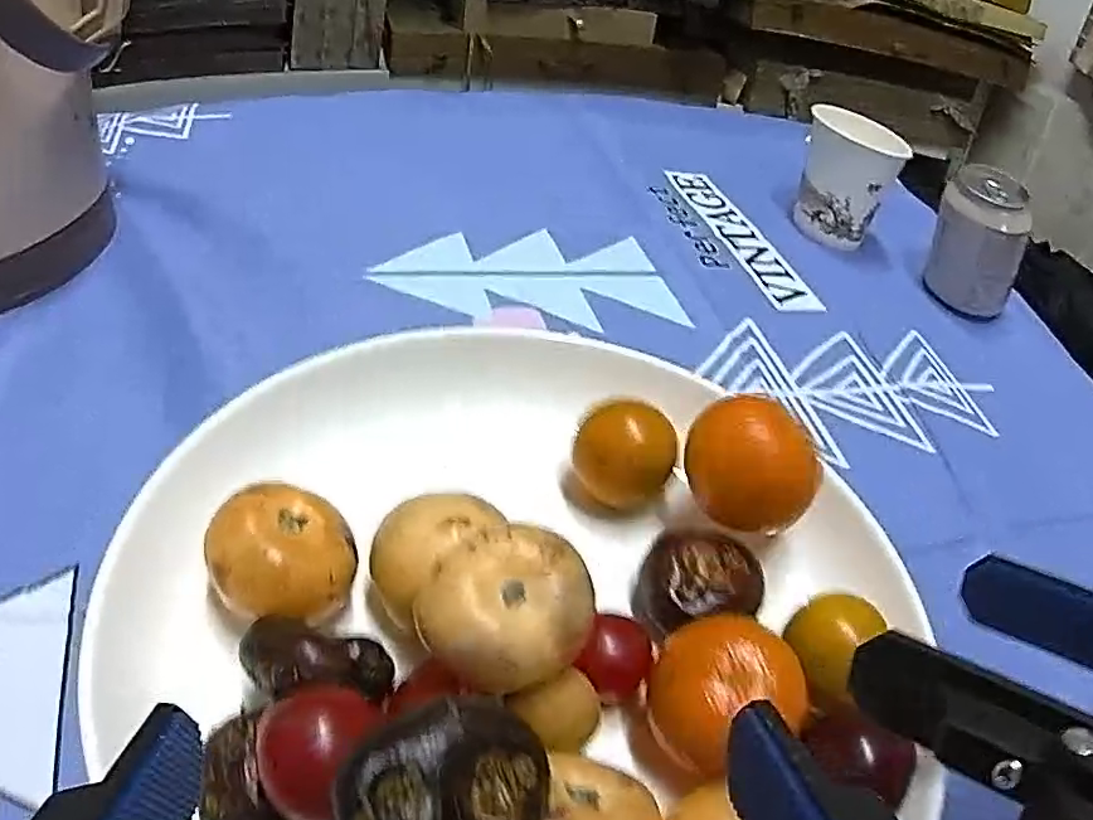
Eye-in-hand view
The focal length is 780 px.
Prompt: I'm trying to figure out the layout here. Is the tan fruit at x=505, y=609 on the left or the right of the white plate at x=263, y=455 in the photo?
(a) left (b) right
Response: b

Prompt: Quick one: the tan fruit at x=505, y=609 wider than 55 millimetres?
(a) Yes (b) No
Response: b

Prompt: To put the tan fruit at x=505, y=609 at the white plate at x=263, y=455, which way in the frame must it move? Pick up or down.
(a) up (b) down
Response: a

